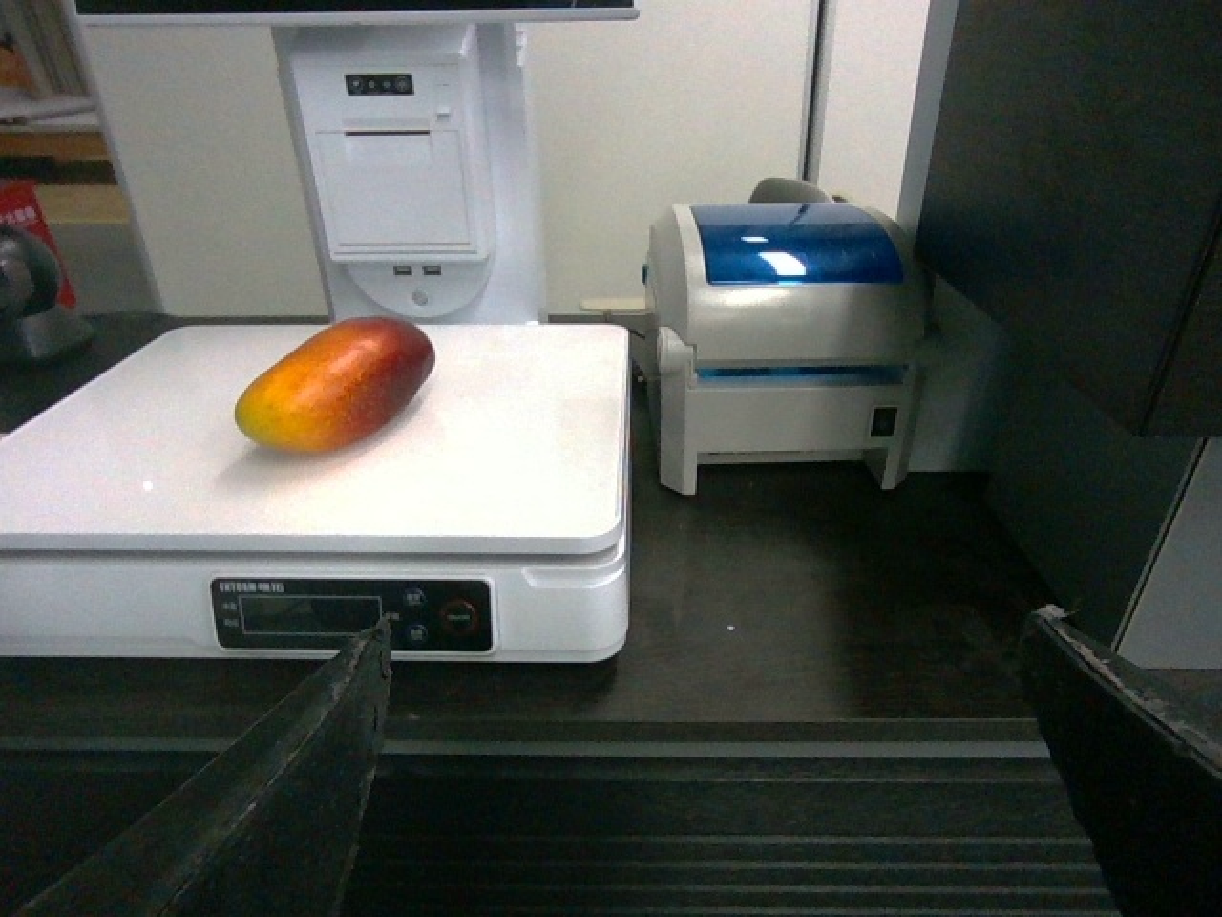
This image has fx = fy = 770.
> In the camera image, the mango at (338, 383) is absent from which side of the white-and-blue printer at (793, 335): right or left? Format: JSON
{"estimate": "right"}
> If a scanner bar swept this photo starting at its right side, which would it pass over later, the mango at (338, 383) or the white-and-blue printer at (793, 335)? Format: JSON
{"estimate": "the mango"}
